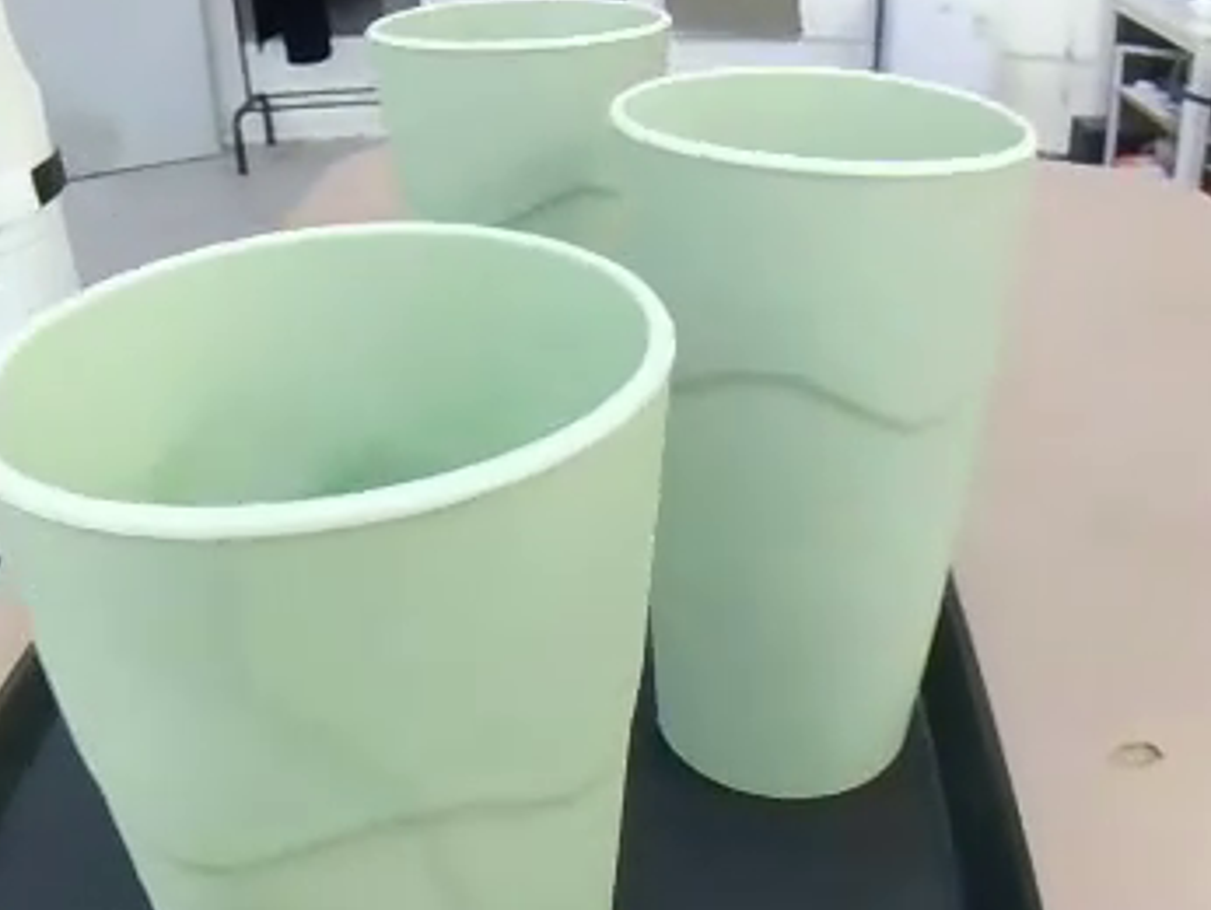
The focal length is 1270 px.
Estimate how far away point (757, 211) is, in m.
0.211
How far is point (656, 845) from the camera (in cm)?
29.0
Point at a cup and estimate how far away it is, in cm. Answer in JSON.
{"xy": [341, 561], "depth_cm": 11.8}
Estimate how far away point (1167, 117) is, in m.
2.466
